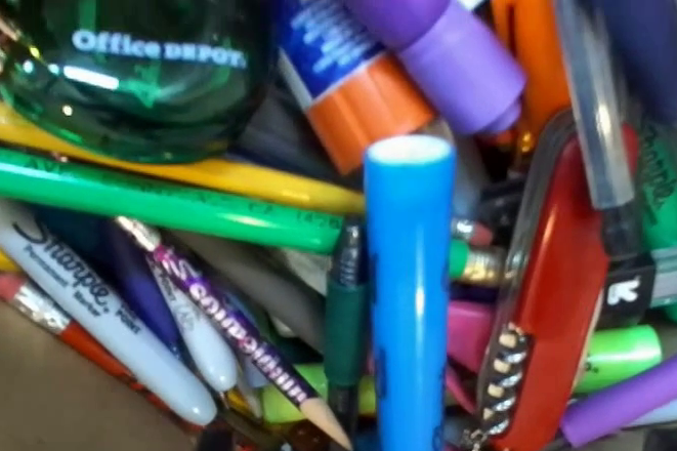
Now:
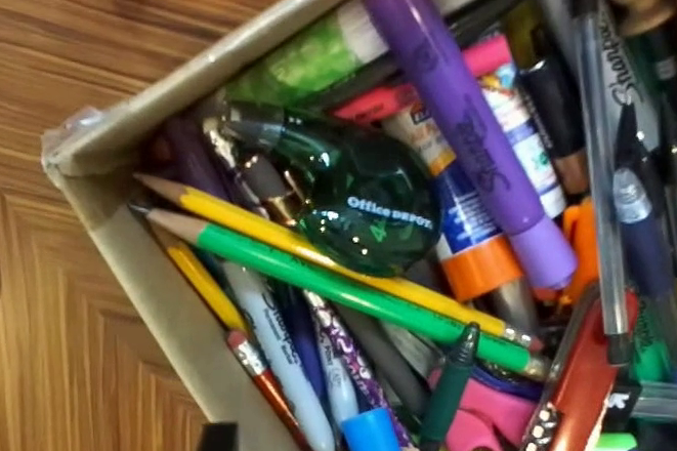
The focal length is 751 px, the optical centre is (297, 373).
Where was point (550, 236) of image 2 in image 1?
[470, 42]
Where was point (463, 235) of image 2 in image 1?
[323, 62]
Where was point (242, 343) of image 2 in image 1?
[18, 291]
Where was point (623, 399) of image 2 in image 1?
[630, 288]
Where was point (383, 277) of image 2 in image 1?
[193, 161]
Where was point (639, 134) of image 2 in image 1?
out of view
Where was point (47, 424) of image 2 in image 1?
out of view
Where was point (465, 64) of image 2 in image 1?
out of view
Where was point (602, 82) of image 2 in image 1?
out of view
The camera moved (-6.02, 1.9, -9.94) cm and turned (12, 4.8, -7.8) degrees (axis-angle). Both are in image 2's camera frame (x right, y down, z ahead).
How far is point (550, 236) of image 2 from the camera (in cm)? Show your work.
Match in image 1: (470, 42)
Lens distortion: small
With the camera's turn undone = (470, 42) rotated by (-12, -4.8, 7.8) degrees = (426, 240)
Disparity in x = 426 - 550 = -124 px
Pixels from centre = 426 - 297 = 129 px
Depth = (focal length * move right - pixels from centre * move ahead) / disparity = (751 * (-6.02) - 129 * (-9.94)) / (-124) = (-4521.02 - (-1282.26)) / (-124) = -3238.76 / (-124) = 26.1 cm
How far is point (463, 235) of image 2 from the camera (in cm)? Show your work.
Match in image 1: (323, 62)
Lens distortion: small
With the camera's turn undone = (323, 62) rotated by (-12, -4.8, 7.8) degrees = (289, 236)
Disparity in x = 289 - 463 = -174 px
Pixels from centre = 289 - 297 = -8 px
Depth = (focal length * move right - pixels from centre * move ahead) / disparity = (751 * (-6.02) - (-8) * (-9.94)) / (-174) = (-4521.02 - 79.52) / (-174) = -4600.54 / (-174) = 26.4 cm
